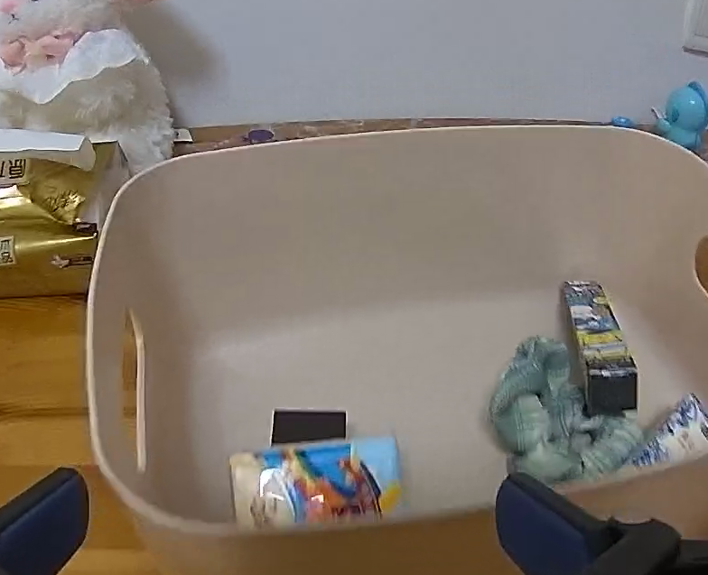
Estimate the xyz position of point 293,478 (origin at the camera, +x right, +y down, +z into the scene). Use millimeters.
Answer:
(-21, 69, 235)

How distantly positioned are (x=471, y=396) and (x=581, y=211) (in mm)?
122

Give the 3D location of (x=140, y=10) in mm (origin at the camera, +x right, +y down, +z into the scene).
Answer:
(-175, -235, 513)

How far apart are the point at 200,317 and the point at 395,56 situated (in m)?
0.339

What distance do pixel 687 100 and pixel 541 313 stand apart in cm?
32.7

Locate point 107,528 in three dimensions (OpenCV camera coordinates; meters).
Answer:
(-0.110, 0.108, 0.274)

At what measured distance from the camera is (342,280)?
1.176 feet

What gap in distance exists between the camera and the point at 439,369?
35.4 centimetres

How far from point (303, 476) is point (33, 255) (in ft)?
0.785

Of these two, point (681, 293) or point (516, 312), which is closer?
point (681, 293)

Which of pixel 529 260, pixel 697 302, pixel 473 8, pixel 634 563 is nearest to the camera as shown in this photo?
pixel 634 563

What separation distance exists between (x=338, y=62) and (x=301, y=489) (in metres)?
0.432

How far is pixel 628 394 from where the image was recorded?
11.33 inches

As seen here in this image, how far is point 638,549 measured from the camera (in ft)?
0.284

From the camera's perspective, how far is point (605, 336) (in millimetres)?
313

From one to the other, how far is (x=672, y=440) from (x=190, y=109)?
0.476 meters

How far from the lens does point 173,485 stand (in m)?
0.269

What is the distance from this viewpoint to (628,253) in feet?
1.221

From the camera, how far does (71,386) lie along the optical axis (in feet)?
1.114

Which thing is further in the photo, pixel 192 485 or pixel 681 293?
pixel 681 293

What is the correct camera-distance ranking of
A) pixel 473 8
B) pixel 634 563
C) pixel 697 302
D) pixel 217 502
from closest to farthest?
1. pixel 634 563
2. pixel 217 502
3. pixel 697 302
4. pixel 473 8

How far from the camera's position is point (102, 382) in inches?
7.58

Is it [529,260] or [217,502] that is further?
[529,260]
